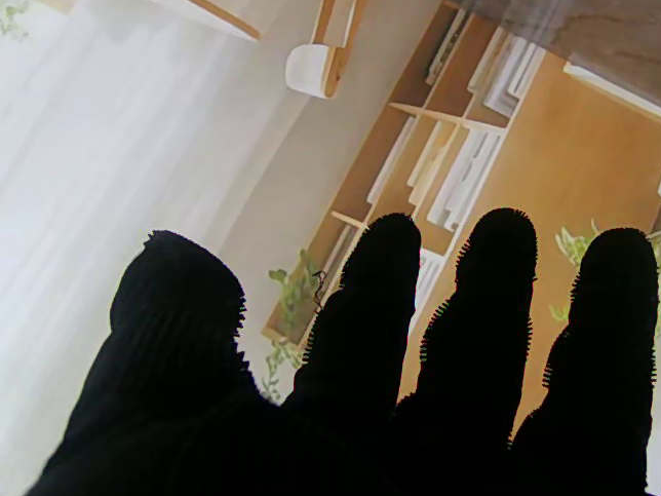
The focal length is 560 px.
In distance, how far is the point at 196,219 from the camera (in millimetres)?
506

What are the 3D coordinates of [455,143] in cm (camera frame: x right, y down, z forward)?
(11.3, -9.4, 49.0)

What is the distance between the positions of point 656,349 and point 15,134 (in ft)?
1.935

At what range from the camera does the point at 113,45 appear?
52.8 centimetres

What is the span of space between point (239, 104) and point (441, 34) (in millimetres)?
194

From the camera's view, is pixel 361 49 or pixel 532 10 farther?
pixel 361 49

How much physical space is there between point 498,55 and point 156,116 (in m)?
0.310

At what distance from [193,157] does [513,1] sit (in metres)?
0.298

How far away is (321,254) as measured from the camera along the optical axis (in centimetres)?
49.4

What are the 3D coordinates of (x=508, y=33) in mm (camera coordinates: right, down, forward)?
(166, -201, 493)

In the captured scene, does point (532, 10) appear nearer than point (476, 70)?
Yes

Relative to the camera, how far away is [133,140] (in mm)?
518

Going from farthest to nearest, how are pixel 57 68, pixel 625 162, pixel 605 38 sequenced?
pixel 57 68
pixel 625 162
pixel 605 38

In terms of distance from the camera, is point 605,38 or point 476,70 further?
point 476,70

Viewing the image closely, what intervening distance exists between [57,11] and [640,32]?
0.492m

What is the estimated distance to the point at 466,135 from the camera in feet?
1.607

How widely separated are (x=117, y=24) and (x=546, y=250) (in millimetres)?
432

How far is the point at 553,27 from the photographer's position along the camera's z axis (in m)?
0.417

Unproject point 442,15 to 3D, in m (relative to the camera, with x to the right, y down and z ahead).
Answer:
(0.105, -0.217, 0.502)

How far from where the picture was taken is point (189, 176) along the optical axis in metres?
0.510

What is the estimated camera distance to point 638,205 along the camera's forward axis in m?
0.472

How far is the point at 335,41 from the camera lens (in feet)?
1.673

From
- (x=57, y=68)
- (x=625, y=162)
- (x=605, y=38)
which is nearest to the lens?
(x=605, y=38)
